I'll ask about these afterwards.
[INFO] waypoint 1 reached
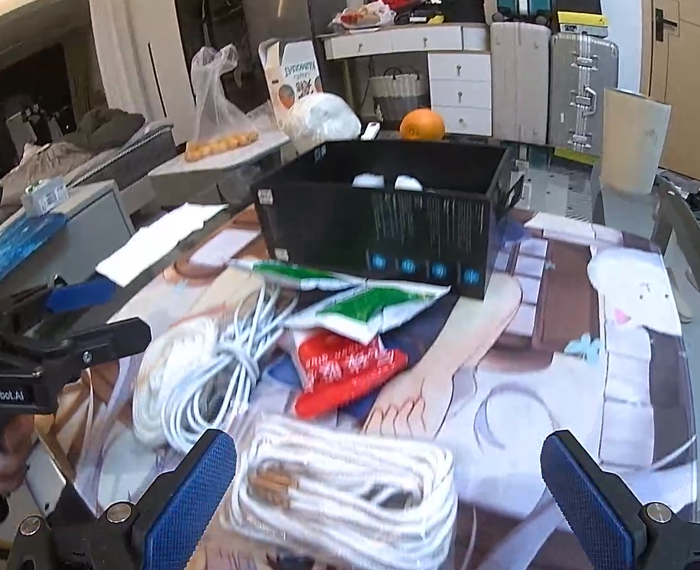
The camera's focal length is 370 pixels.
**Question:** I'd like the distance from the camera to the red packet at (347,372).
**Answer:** 178mm

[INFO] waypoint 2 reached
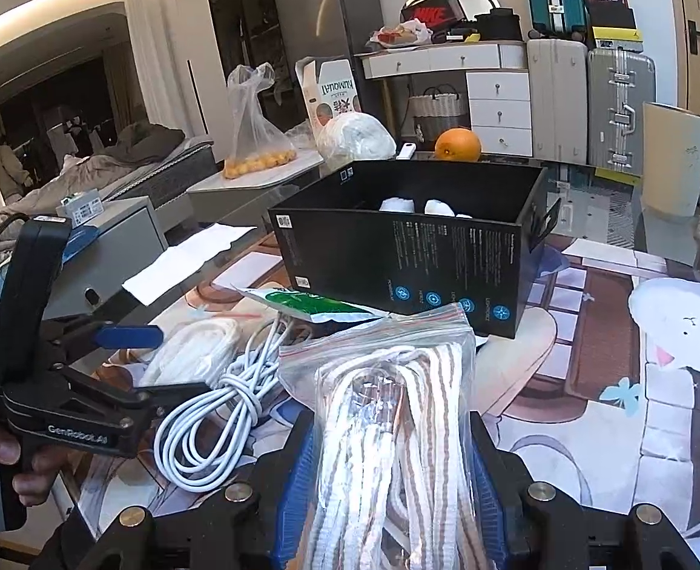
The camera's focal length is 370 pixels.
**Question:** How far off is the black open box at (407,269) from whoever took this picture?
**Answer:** 223mm

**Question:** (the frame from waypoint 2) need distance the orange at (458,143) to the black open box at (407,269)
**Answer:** 343mm

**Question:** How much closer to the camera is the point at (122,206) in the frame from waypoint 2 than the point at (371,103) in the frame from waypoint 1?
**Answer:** 1497mm

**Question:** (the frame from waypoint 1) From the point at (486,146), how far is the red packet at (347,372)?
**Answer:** 219mm

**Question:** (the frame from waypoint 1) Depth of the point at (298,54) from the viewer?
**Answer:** 1146mm

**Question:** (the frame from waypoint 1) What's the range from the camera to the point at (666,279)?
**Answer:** 224mm

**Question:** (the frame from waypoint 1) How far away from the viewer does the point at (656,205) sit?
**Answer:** 334mm

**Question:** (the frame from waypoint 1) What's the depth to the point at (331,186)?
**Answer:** 238mm

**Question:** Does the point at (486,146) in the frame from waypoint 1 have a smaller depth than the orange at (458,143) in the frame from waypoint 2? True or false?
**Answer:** true

